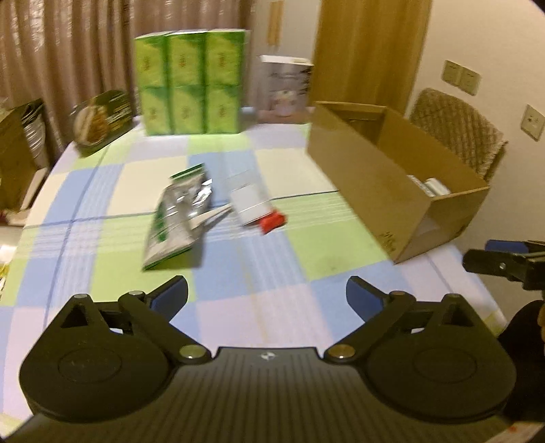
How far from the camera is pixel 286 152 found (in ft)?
1.78

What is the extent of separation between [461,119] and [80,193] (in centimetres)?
106.0

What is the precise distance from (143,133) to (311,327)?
58.0 cm

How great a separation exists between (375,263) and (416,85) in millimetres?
892

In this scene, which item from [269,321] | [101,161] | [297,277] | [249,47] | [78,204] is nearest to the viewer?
[269,321]

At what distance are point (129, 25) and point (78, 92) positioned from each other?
47.8 centimetres

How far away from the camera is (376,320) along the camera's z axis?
73mm

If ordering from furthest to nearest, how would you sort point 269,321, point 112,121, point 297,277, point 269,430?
point 112,121, point 297,277, point 269,321, point 269,430

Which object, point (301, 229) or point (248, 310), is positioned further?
point (301, 229)

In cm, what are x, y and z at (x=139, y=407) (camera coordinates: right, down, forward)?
(-2.7, 4.0, 3.7)

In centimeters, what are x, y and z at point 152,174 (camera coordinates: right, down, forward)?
(-21.8, -7.9, 44.3)

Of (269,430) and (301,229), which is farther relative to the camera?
(301,229)

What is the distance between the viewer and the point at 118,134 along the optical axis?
536mm

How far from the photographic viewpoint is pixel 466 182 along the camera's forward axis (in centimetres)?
35.9

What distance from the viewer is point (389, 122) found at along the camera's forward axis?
0.53 meters

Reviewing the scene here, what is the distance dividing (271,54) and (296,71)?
55.2 centimetres

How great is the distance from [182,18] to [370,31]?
993mm

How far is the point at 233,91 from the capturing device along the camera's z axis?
511 millimetres

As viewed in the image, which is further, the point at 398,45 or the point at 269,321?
the point at 398,45

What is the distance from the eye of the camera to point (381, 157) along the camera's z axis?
1.064ft

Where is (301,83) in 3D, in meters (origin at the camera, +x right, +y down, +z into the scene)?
(0.086, -0.339, 0.581)

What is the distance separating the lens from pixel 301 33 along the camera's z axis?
69.8cm

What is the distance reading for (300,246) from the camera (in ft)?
1.16
